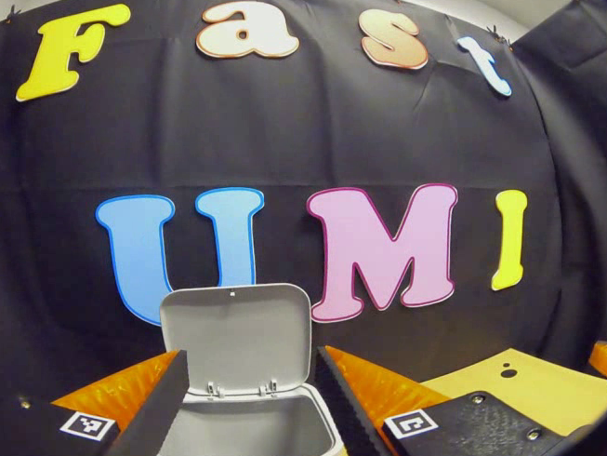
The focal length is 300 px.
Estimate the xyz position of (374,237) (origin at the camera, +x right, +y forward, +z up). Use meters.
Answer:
(0.147, 0.604, -0.023)

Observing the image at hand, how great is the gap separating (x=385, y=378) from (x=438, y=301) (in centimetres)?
62.0

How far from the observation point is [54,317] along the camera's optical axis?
49.1 centimetres

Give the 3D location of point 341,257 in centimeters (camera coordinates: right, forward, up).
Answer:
(7.8, 59.8, -6.7)

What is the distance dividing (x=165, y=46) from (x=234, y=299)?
63.6 centimetres

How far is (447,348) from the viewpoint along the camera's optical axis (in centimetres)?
68.6

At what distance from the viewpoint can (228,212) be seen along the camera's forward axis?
1.810 ft

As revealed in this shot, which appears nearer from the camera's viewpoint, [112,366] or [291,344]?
[291,344]

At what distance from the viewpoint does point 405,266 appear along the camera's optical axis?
621 mm

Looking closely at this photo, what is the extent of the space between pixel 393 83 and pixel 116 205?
68.8 centimetres

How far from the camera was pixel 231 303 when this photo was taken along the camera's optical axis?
0.353 metres

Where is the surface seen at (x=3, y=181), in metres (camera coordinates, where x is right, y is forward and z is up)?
(-0.675, 0.409, 0.115)

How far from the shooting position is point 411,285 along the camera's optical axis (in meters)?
0.629

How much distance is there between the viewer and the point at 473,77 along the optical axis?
0.642 metres

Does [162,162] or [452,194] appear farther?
[452,194]

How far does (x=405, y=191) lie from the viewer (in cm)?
61.1

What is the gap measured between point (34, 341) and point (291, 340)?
2.175ft

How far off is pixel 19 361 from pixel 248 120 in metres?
0.869

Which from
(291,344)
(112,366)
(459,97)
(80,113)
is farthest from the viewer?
(459,97)

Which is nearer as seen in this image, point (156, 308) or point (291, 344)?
point (291, 344)

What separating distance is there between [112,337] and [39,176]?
17.71 inches

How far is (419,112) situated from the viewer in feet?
2.043

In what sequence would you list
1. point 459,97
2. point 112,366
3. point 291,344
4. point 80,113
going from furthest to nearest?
point 459,97, point 112,366, point 80,113, point 291,344
